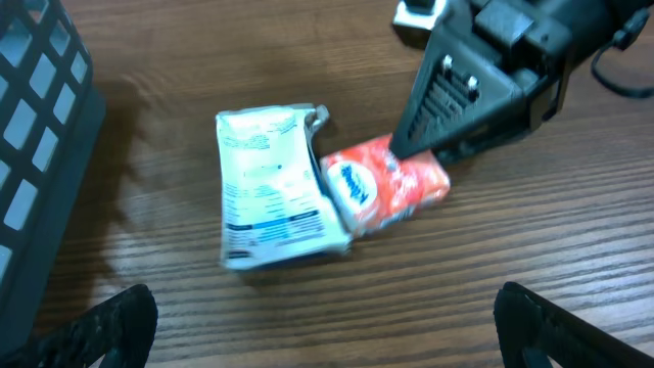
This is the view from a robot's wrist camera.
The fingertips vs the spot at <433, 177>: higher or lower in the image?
The fingertips are lower in the image.
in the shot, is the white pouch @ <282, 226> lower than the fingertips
No.
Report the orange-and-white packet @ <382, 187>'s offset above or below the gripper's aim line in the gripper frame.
The gripper should go 2.4 cm down.
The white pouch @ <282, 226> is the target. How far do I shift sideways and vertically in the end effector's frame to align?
Move 2.7 cm to the left and 4.0 cm down.
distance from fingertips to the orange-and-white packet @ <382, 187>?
Around 12.9 cm, I'd say.
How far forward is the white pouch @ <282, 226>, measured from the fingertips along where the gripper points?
Around 10.1 cm to go.
